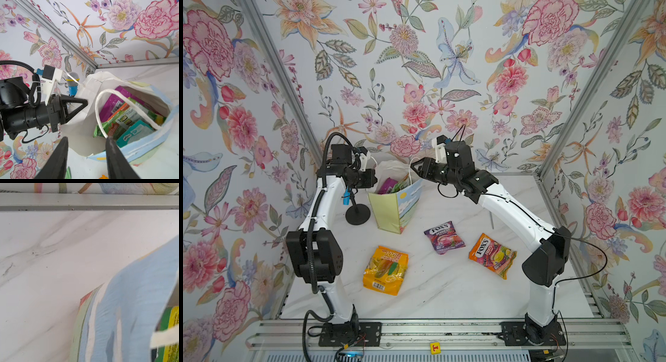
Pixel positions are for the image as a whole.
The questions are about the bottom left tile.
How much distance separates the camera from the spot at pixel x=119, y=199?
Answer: It's 43.9 centimeters away.
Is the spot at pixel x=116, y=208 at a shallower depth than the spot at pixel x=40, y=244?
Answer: no
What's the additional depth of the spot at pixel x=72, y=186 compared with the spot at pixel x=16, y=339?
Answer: About 11.6 centimeters further away.
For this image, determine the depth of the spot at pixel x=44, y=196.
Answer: Its depth is about 41.6 centimeters.
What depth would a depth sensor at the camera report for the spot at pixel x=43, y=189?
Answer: The camera is 42.2 centimeters from the spot at pixel x=43, y=189.
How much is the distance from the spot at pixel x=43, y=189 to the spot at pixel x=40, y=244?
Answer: Just about 10.3 centimeters.
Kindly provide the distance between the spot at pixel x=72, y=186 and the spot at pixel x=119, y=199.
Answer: About 8.2 centimeters.
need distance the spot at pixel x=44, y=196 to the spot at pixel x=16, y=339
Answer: Looks like 22.0 centimeters.
